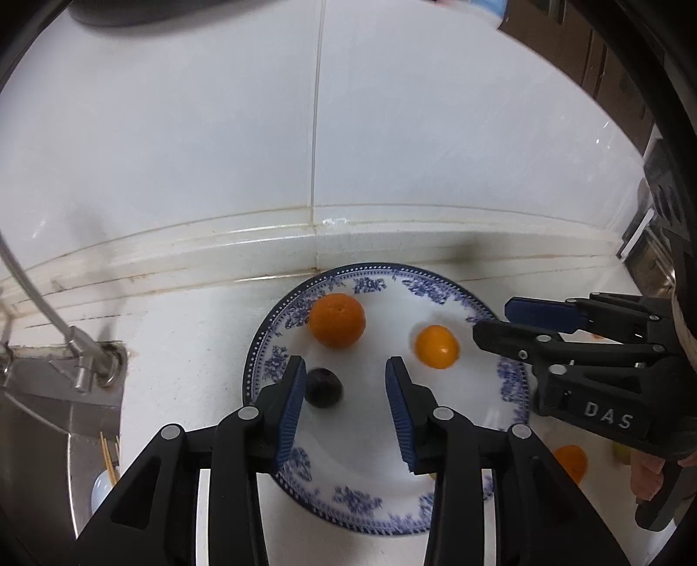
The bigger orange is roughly 40 mm across.
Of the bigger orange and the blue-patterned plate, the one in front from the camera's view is the blue-patterned plate.
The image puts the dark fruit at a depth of 161 mm.
